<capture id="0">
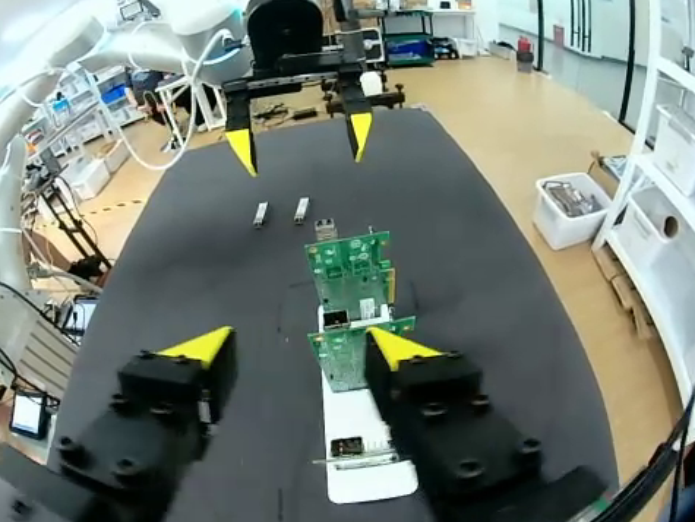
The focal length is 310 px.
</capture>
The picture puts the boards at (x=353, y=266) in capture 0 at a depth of 25.2 cm.
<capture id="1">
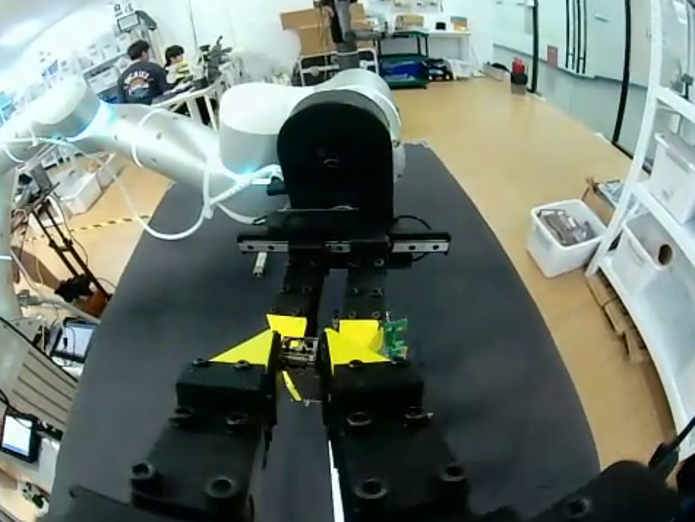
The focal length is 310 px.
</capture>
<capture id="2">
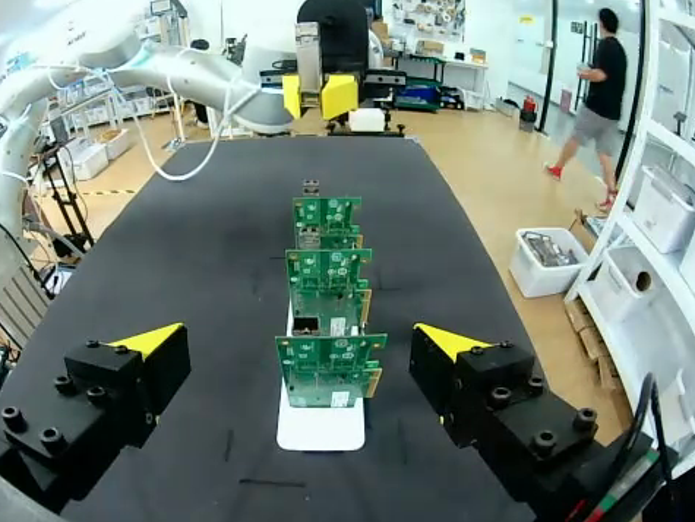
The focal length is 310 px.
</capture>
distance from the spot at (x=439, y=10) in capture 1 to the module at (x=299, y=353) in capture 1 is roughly 419.9 cm
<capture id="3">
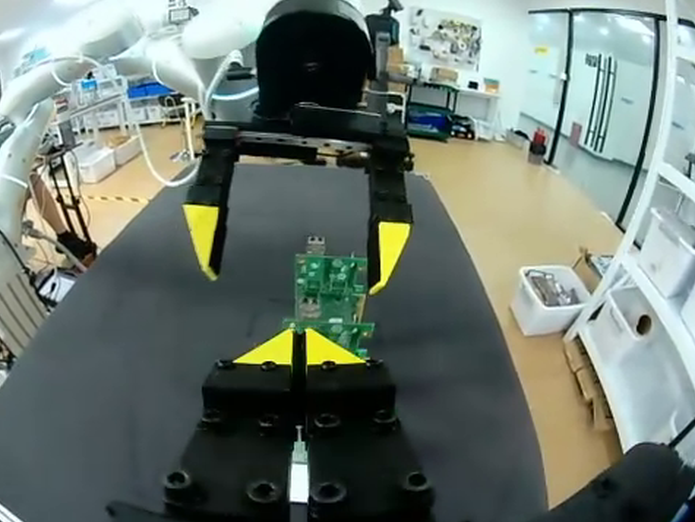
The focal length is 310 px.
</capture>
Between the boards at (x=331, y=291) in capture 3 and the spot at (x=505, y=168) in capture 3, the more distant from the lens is the spot at (x=505, y=168) in capture 3.
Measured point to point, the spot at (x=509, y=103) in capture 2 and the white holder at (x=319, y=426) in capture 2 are 497.4 cm apart.
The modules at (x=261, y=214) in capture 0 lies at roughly 48.3 cm from the camera.
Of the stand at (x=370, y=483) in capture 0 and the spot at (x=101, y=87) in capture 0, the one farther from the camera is the spot at (x=101, y=87) in capture 0.
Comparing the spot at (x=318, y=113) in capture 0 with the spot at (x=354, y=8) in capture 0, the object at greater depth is the spot at (x=318, y=113) in capture 0.
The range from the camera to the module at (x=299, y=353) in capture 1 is 11.6 cm.
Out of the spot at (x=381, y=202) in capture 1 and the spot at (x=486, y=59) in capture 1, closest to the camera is the spot at (x=381, y=202) in capture 1.
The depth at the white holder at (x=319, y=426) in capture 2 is 25.8 cm.
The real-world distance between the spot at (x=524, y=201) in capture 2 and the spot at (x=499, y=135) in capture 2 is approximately 151.9 cm.
